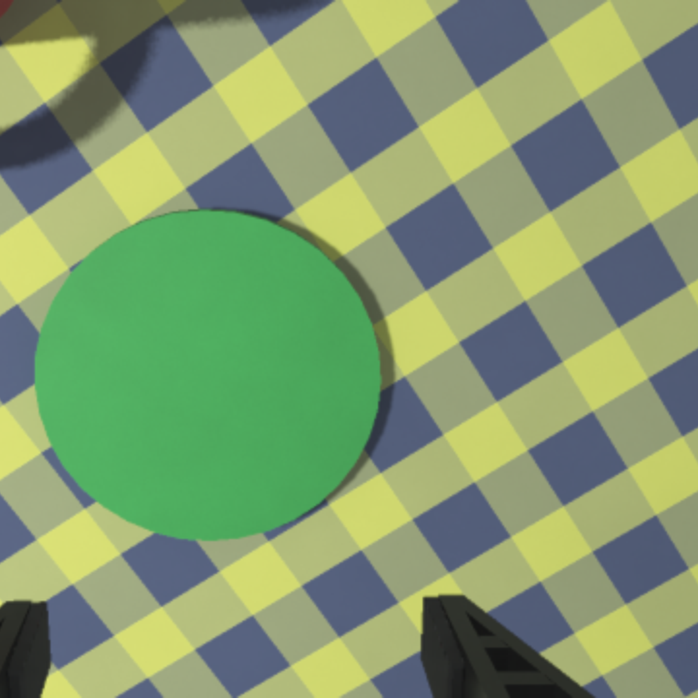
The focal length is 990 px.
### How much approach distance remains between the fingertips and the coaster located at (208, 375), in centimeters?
13.2 centimetres.

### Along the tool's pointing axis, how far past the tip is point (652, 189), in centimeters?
13.4 centimetres.

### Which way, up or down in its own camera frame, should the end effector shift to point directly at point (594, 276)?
Up.

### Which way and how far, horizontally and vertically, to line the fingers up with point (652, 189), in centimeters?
Right: 11.1 centimetres, up: 4.9 centimetres.

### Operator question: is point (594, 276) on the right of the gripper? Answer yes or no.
Yes.

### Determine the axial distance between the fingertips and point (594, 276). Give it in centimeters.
13.4 centimetres.

